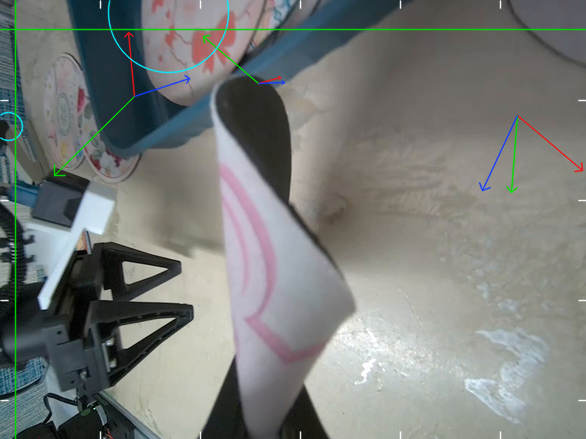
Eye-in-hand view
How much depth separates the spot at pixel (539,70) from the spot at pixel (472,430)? 3.7 centimetres.
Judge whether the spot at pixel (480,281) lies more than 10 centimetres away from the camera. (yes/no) Yes.
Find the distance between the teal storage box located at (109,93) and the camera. It's roughly 24.8 centimetres from the lens.
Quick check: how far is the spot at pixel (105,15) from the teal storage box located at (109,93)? My estimate is 9.2 centimetres.
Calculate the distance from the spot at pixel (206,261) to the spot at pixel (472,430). That's roughly 26.9 centimetres.
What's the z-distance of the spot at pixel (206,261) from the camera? I'd estimate 29.4 centimetres.
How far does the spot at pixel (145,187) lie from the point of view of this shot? The spot at pixel (145,187) sits about 32.9 centimetres away.
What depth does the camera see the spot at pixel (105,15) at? Roughly 26.1 centimetres from the viewpoint.
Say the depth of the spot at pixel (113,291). I'd say 25.4 centimetres.
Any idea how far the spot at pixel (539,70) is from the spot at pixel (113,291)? Looks like 37.9 centimetres.
